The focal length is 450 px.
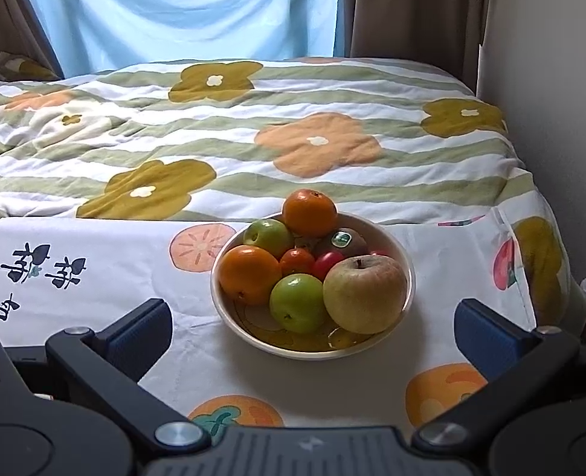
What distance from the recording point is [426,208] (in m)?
0.833

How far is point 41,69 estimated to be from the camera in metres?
1.559

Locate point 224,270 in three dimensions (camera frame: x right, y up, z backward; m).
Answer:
(-0.065, -0.032, -0.425)

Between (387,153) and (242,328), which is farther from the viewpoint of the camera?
(387,153)

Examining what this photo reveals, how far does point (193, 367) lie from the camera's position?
0.401m

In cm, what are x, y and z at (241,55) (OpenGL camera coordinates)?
(-20.5, 71.2, -165.7)

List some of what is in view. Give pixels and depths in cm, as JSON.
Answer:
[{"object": "persimmon-print cloth", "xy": [159, 285], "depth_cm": 47.7}]

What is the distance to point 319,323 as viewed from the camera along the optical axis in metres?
0.399

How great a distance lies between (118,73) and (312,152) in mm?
805

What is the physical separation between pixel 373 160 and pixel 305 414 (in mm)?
710

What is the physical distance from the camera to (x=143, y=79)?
1330 millimetres

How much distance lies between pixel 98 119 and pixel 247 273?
96.6 cm

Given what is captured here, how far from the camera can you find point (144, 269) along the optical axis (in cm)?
49.6

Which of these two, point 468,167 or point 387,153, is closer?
point 468,167

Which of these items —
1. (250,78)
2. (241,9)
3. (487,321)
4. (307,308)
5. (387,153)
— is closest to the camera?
(487,321)

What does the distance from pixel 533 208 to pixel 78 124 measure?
1.151 metres

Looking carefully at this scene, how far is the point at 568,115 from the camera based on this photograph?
3.114 feet

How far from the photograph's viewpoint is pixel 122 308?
1.488 ft
